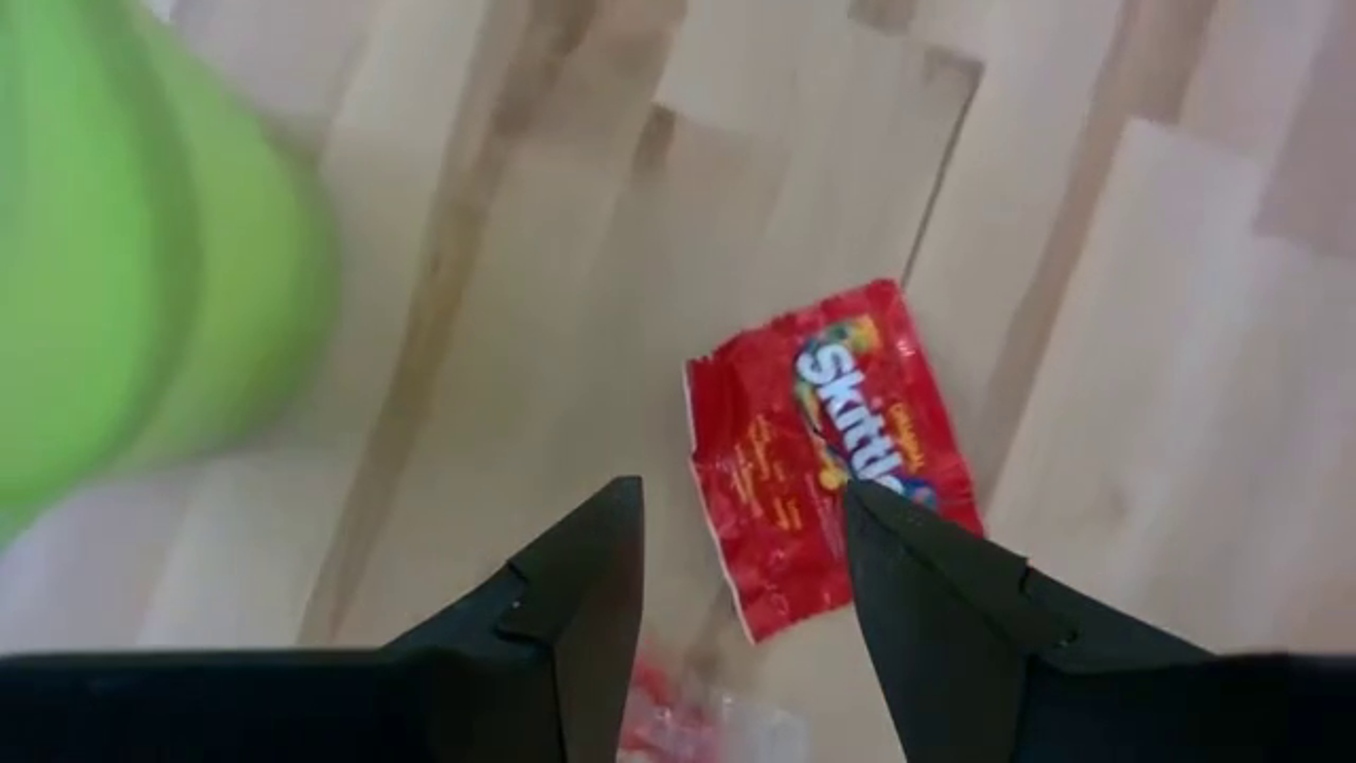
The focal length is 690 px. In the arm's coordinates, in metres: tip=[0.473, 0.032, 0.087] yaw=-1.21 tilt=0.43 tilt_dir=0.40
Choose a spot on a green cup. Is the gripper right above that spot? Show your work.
Green cup: at (172, 253)
Where the gripper would land: (726, 479)
Gap right in the image ≈ -0.099 m
Gap up in the image ≈ 0.044 m
Image right, in the arm's axes = (cos(yaw), sin(yaw)) = (cos(-1.21), sin(-1.21)) = (0.353, -0.936)
Image up, in the arm's axes = (-sin(yaw), cos(yaw)) = (0.936, 0.353)
Move = gap right × image right + gap up × image up = -0.099 × (0.353, -0.936) + 0.044 × (0.936, 0.353) = (0.006, 0.108) m
New position = tip + move = (0.473, 0.032) + (0.006, 0.108) = (0.479, 0.140) m
Length of the move = √(0.006² + 0.108²) = 0.108 m
Lined up (within 0.02 m)? 0.108 ≥ 0.02, so no
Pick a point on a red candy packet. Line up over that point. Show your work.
Red candy packet: at (816, 412)
Where the gripper would land: (726, 479)
Gap right in the image ≈ 0.024 m
Gap up in the image ≈ 0.019 m
Image right, in the arm's axes = (cos(yaw), sin(yaw)) = (cos(-1.21), sin(-1.21)) = (0.353, -0.936)
Image up, in the arm's axes = (-sin(yaw), cos(yaw)) = (0.936, 0.353)
Move = gap right × image right + gap up × image up = 0.024 × (0.353, -0.936) + 0.019 × (0.936, 0.353) = (0.026, -0.016) m
New position = tip + move = (0.473, 0.032) + (0.026, -0.016) = (0.499, 0.016) m
Length of the move = √(0.026² + (-0.016)²) = 0.031 m
Already lined up (within 0.02 m)? 0.031 ≥ 0.02, so no
